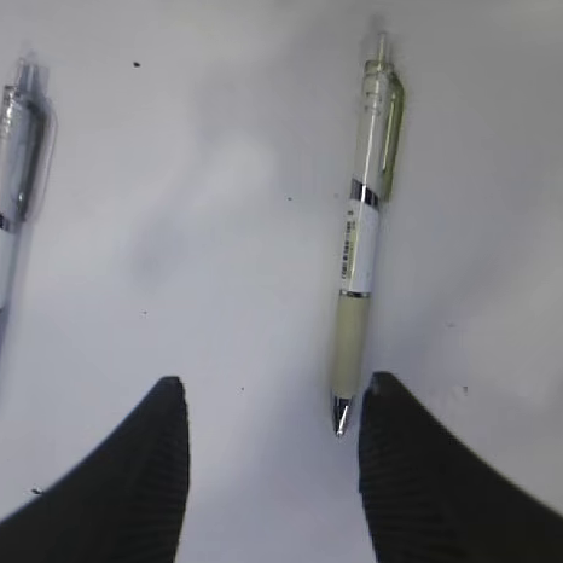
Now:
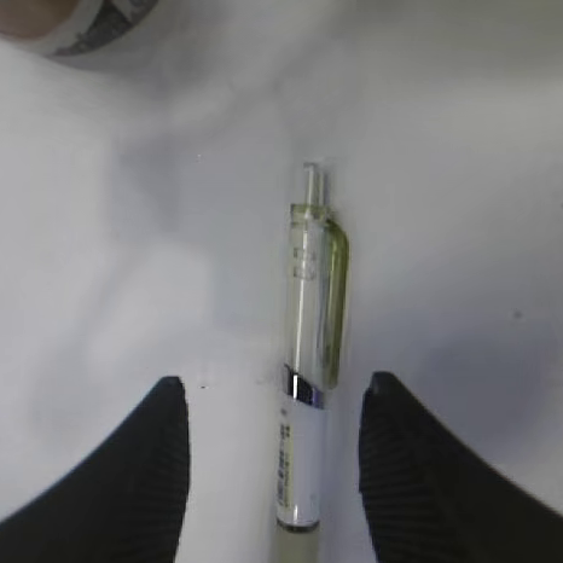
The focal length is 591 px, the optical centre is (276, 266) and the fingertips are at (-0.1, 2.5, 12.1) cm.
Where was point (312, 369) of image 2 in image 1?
[374, 181]
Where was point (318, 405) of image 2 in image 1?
[376, 208]
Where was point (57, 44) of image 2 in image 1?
out of view
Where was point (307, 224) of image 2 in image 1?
[378, 74]
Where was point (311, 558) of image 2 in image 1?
[362, 319]
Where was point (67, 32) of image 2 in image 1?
out of view
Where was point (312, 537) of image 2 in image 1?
[365, 302]
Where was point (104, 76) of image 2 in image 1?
out of view
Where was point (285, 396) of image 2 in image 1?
[353, 201]
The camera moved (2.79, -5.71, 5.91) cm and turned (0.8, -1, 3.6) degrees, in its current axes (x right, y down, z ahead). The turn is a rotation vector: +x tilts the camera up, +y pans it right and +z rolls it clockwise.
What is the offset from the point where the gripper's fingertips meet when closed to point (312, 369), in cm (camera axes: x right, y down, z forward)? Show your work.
Match in image 1: (374, 181)
Lens distortion: small
Without the rotation = (374, 181) rotated by (-0.8, 1, -3.6) degrees = (379, 183)
Disparity in y = 183 - 369 = -186 px
Pixels from centre = 183 - 266 = -83 px
Depth = (focal length × move down - pixels from centre × move ahead) / disparity = (591 × (-5.71) - (-83) × 5.91) / (-186) = (-3374.61 - (-490.53)) / (-186) = -2884.08 / (-186) = 15.5 cm
Right of the camera = (x - centre x) × depth / focal length = (312 - 276) × 15.5 / 591 = 0.9 cm
Down from the camera = (y - centre y) × depth / focal length = (369 - 266) × 15.5 / 591 = 2.7 cm
From the fingertips = (right, down, depth) - fingertips = (0.9, 2.7, 15.5) - (-0.1, 2.5, 12.1) = (1.0, 0.2, 3.4) cm
Between the fingers? no
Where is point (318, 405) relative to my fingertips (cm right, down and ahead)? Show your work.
Match in image 1: (376, 208)
Lens distortion: small
Without the rotation = (376, 208) rotated by (-0.8, 1, -3.6) degrees = (383, 210)
Disparity in y = 210 - 405 = -195 px
Pixels from centre = 210 - 266 = -56 px
Depth = (focal length × move down - pixels from centre × move ahead) / disparity = (591 × (-5.71) - (-56) × 5.91) / (-195) = (-3374.61 - (-330.96)) / (-195) = -3043.65 / (-195) = 15.6 cm
Right of the camera = (x - centre x) × depth / focal length = (318 - 276) × 15.6 / 591 = 1.1 cm
Down from the camera = (y - centre y) × depth / focal length = (405 - 266) × 15.6 / 591 = 3.7 cm
From the fingertips = (right, down, depth) - fingertips = (1.1, 3.7, 15.6) - (-0.1, 2.5, 12.1) = (1.2, 1.2, 3.5) cm
Between the fingers? no
